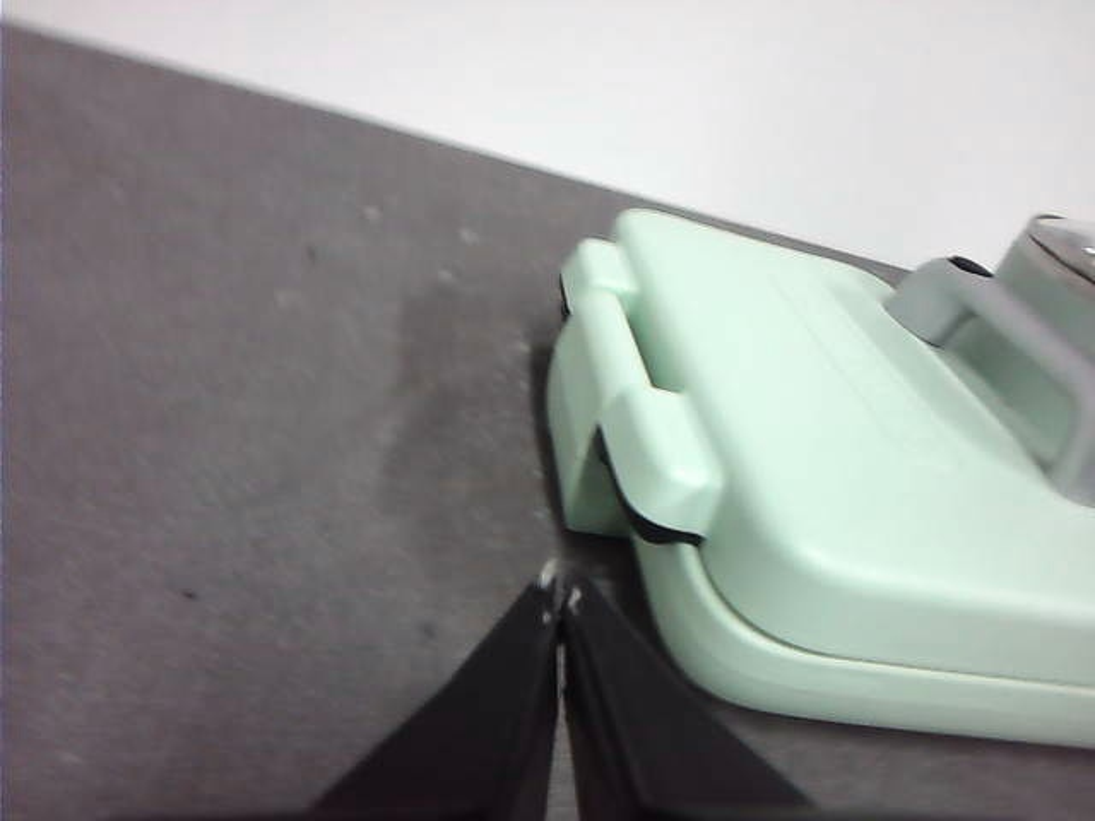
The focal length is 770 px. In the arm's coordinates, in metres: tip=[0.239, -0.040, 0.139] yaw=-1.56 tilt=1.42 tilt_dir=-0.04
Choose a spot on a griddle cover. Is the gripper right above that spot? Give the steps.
Griddle cover: pixel (856, 445)
Spot straight below the gripper: below the image
Error right in the image ≈ 0.110 m
Error up in the image ≈ 0.129 m
Image right, in the arm's axes = (cos(yaw), sin(yaw)) = (cos(-1.56), sin(-1.56)) = (0.011, -1.000)
Image up, in the arm's axes = (-sin(yaw), cos(yaw)) = (1.000, 0.011)
Move = error right × image right + error up × image up = 0.110 × (0.011, -1.000) + 0.129 × (1.000, 0.011) = (0.130, -0.109) m
Target = tip + move = (0.239, -0.040) + (0.130, -0.109) = (0.369, -0.149) m
Distance to move = √(0.130² + (-0.109)²) = 0.170 m
Lined up (within 0.02 m)? 0.170 ≥ 0.02, so no
